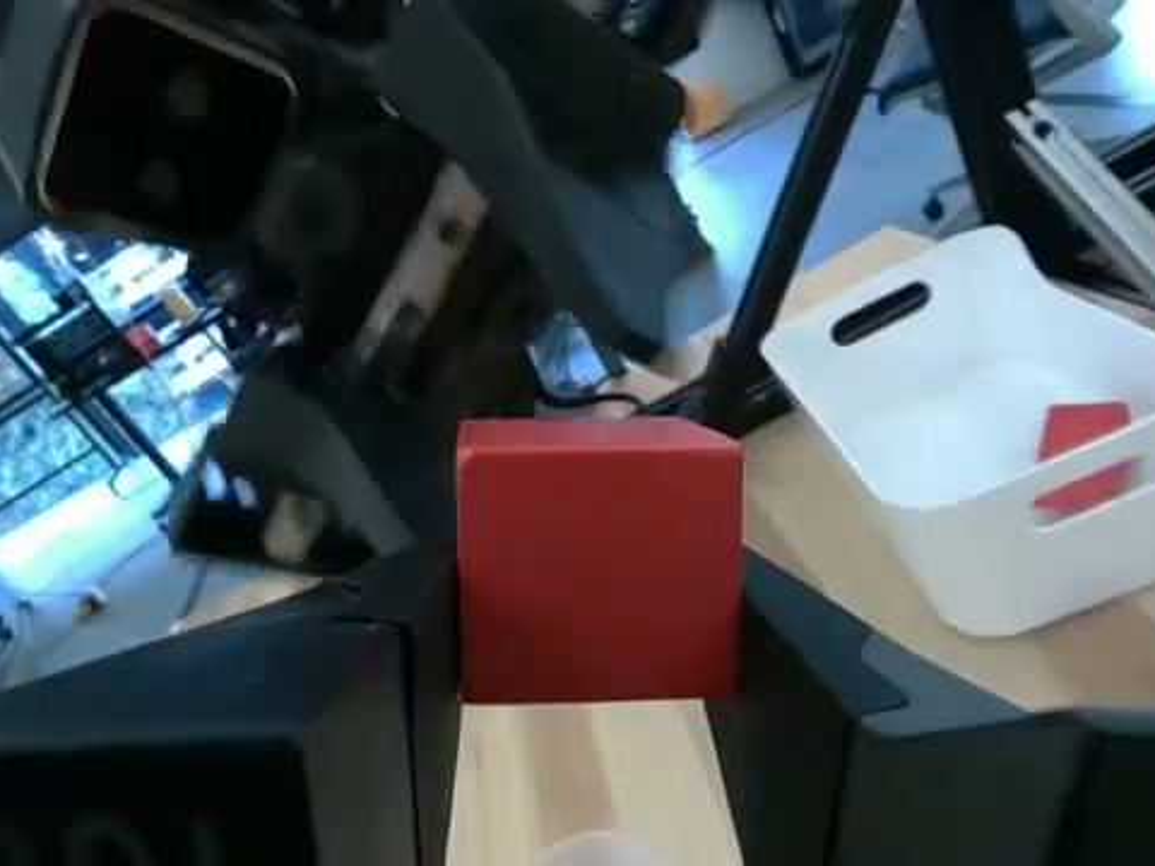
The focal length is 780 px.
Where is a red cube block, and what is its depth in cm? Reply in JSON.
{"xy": [597, 559], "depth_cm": 8.8}
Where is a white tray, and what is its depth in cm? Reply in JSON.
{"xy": [978, 458], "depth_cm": 40.0}
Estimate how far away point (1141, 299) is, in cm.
42.5
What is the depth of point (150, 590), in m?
3.248
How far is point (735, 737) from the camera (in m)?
0.086
